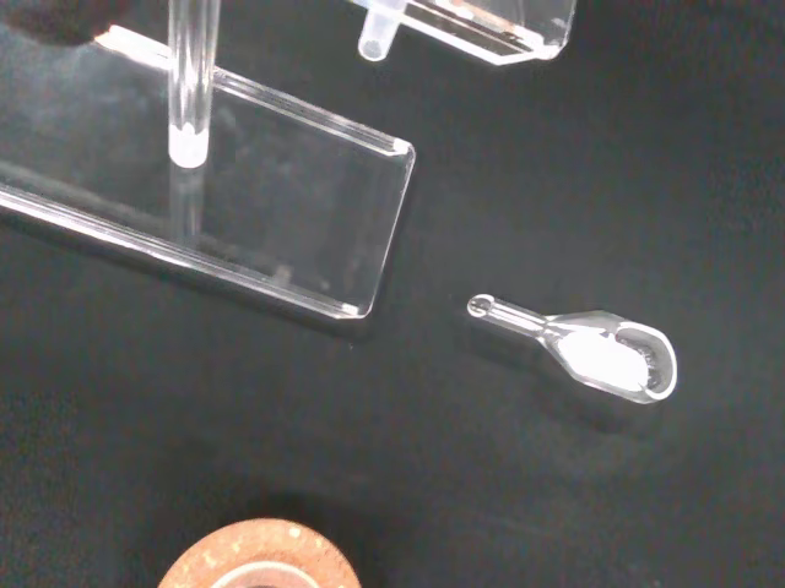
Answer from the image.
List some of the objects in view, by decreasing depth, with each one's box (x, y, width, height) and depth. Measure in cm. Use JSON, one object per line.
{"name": "clear plastic tray", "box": [0, 27, 415, 291], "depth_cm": 34.9}
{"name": "translucent plastic tube", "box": [168, 0, 53, 168], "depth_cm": 25.6}

